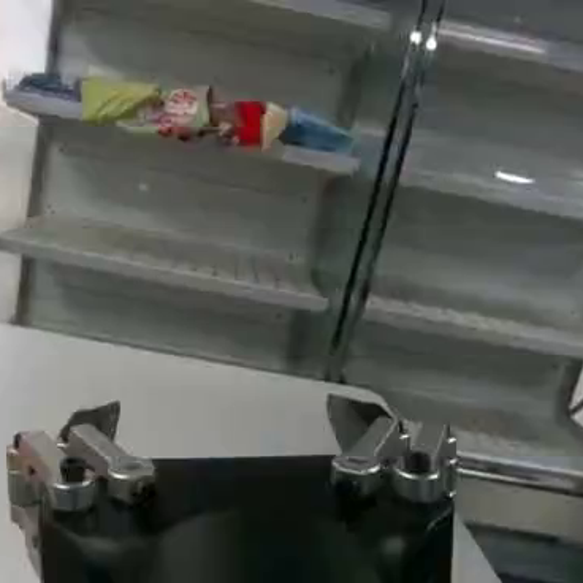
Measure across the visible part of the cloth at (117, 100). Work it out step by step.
Real size ~ 18.3 cm
Opposite edges: (83, 100), (159, 100)
Apparent size = 159 - 83 = 76 px
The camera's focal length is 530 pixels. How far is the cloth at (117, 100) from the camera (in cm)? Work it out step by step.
Depth = focal length * real size / apparent size = 530 * 18.3 / 76 = 127.6 cm
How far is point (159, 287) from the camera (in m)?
1.73
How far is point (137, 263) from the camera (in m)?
1.36
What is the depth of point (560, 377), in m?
1.53
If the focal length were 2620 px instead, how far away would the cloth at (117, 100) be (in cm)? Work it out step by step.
Depth = focal length * real size / apparent size = 2620 * 18.3 / 76 = 630.9 cm
